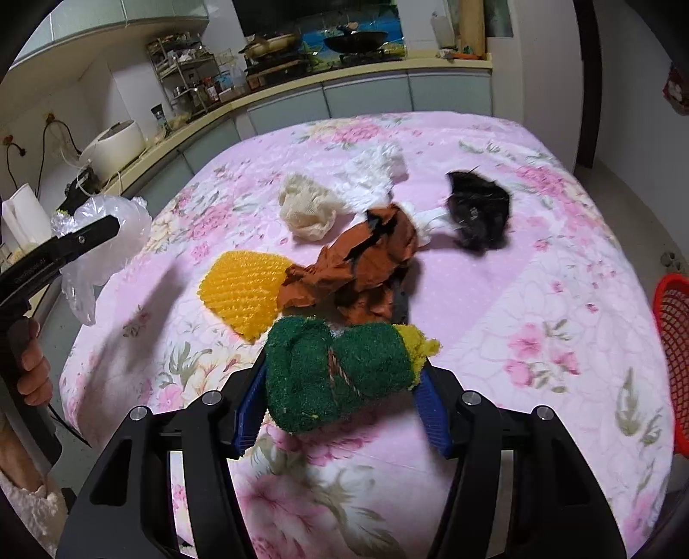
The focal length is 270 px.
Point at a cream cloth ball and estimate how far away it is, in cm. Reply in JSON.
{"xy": [308, 211], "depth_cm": 20.9}
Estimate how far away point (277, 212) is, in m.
0.279
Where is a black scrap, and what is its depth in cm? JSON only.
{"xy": [478, 211], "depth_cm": 16.1}
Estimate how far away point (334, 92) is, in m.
0.911
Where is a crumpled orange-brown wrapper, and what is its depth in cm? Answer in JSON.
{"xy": [365, 266], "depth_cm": 13.9}
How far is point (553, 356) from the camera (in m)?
0.112
